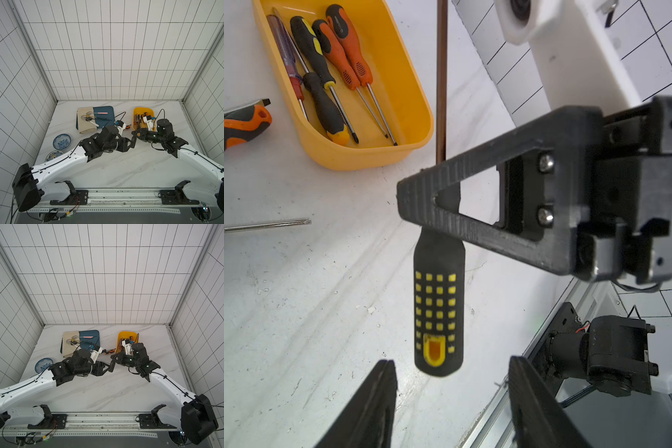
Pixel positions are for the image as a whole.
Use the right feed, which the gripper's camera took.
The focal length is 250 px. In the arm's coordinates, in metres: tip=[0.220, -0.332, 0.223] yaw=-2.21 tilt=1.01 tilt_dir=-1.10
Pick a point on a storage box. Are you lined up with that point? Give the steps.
Storage box: at (346, 155)
Where the gripper would land if lowered straight down: (412, 362)
Offset right in the image ≈ -0.020 m
Offset up in the image ≈ 0.172 m
Image right, in the arm's axes = (cos(yaw), sin(yaw)) = (cos(-2.21), sin(-2.21)) = (-0.597, -0.803)
Image up, in the arm's axes = (-sin(yaw), cos(yaw)) = (0.803, -0.597)
Move = offset right × image right + offset up × image up = -0.020 × (-0.597, -0.803) + 0.172 × (0.803, -0.597) = (0.150, -0.087) m
Target = tip + move = (0.220, -0.332) + (0.150, -0.087) = (0.370, -0.419) m
Length of the move = √(0.150² + (-0.087)²) = 0.173 m
Lined up (within 0.02 m)? 0.173 ≥ 0.02, so no
